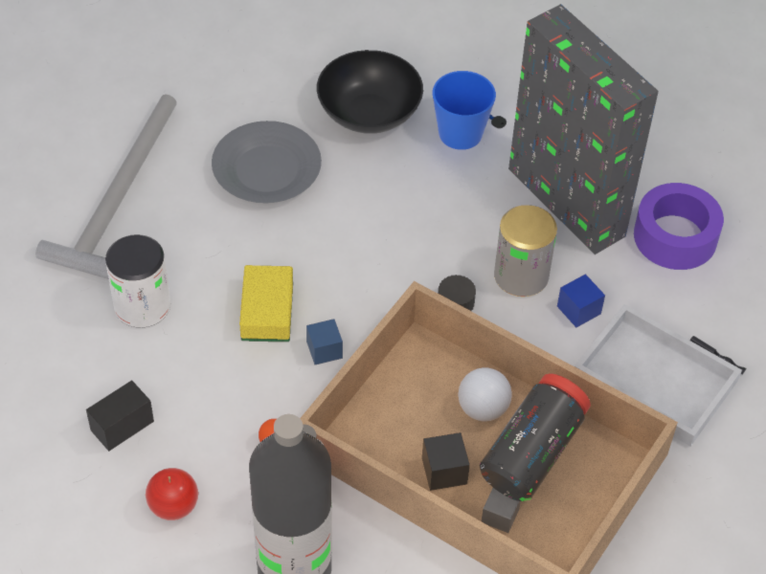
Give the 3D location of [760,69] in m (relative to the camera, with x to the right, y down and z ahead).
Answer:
(0.565, -0.326, 2.452)

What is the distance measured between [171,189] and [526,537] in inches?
28.09

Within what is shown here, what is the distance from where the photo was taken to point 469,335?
2.096m

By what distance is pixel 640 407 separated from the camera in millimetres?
1992

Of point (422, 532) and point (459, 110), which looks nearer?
point (422, 532)

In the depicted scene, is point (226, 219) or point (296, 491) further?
point (226, 219)

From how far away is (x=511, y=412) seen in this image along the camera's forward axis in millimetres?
2069

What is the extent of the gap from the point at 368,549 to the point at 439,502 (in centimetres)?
11.3

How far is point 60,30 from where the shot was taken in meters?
2.468

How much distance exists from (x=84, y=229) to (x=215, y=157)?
0.706ft

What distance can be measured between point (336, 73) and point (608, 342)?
58.1 cm

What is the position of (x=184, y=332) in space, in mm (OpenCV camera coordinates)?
(-259, 59, 2136)

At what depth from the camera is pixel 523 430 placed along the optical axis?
1917 mm

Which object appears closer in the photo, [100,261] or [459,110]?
[100,261]

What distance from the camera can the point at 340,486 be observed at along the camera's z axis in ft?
6.568

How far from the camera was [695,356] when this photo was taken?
2118mm

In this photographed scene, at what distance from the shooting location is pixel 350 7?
2513 millimetres
